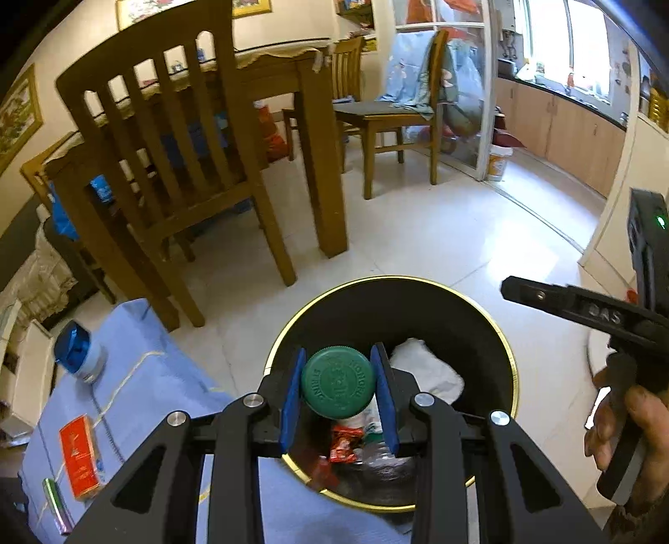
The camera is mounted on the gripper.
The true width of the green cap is 1 inch.
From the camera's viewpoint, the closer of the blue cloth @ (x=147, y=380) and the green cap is the green cap.
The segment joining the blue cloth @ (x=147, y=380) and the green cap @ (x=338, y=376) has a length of 9 inches.
